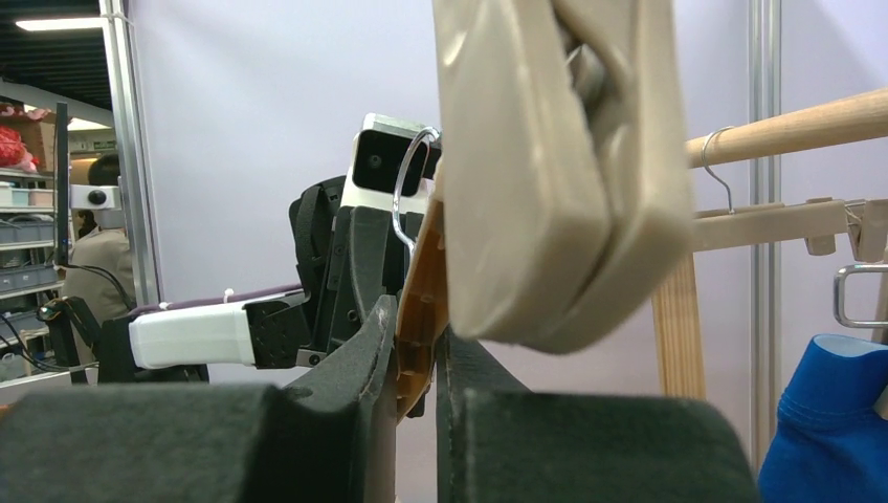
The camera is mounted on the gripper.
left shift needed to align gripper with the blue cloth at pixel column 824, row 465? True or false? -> False
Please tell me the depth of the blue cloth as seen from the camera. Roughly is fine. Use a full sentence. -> The camera depth at the blue cloth is 152 millimeters.
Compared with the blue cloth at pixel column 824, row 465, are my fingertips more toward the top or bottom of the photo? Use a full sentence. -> The fingertips are closer to the top edge than the blue cloth at pixel column 824, row 465.
